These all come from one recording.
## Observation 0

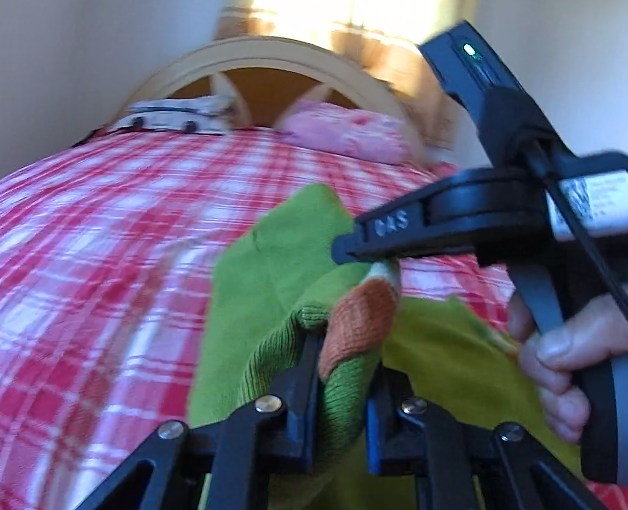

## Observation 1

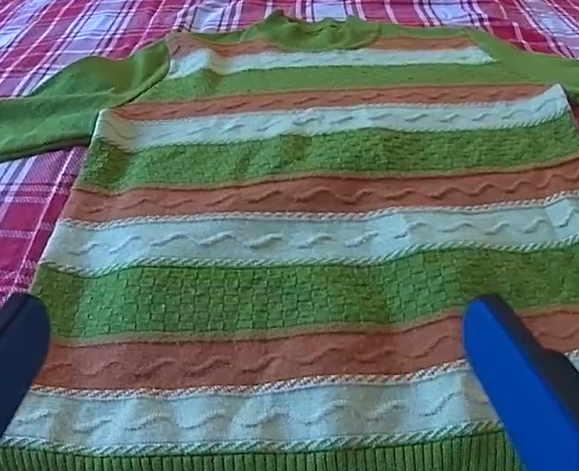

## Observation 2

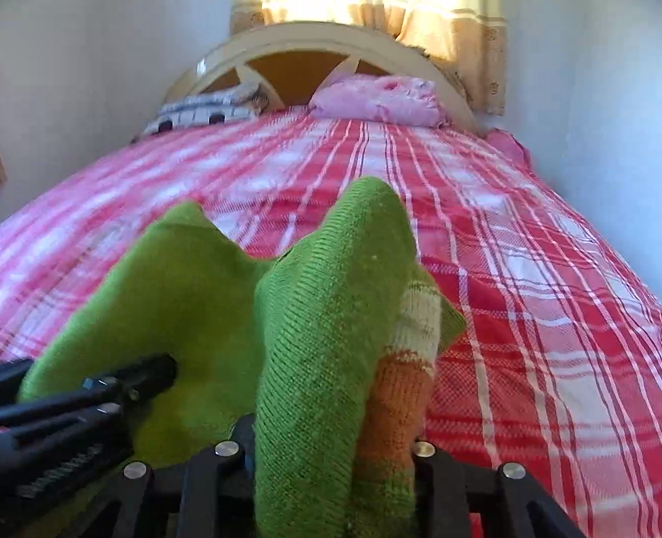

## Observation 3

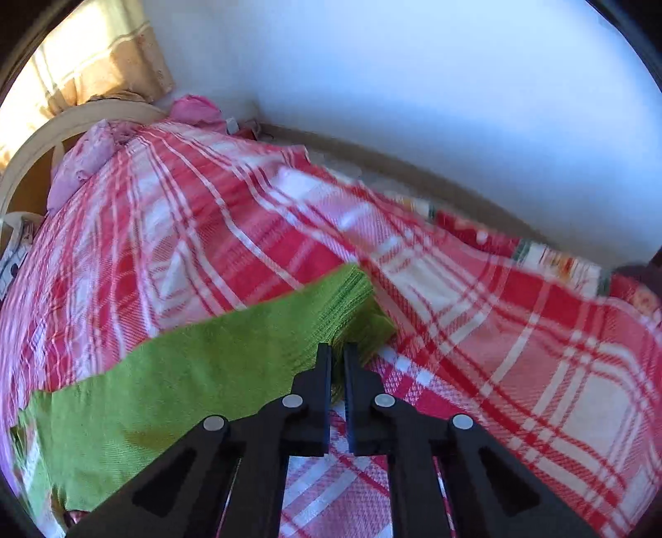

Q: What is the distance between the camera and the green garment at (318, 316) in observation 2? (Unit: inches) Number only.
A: 3.2
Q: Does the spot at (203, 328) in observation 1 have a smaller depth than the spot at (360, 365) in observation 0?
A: no
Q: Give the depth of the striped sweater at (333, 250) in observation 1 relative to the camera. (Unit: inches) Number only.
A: 11.8
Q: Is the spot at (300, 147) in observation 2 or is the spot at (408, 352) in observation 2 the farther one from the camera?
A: spot at (300, 147) in observation 2
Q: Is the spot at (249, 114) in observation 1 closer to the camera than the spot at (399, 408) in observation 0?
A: no
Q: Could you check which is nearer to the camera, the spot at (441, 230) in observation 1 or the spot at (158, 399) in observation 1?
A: spot at (158, 399) in observation 1
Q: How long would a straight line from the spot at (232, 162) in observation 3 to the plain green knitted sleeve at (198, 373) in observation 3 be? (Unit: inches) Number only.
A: 12.9
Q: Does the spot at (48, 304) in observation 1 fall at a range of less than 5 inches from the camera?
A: no
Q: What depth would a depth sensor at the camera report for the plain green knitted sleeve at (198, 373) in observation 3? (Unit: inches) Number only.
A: 5.3
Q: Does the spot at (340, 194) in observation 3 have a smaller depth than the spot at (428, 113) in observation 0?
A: yes
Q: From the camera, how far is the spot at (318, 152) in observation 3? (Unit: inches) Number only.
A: 53.4
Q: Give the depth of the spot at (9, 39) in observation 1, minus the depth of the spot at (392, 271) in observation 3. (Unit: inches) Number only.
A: 16.4
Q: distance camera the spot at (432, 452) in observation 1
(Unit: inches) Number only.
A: 8.5
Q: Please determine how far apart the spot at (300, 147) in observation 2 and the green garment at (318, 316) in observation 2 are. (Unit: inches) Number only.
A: 25.0
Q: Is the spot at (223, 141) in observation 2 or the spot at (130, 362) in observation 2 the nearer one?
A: spot at (130, 362) in observation 2
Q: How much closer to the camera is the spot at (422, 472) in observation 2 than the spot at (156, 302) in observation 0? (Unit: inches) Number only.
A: 9.2
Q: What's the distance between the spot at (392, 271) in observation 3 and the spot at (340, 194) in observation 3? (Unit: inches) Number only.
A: 4.1
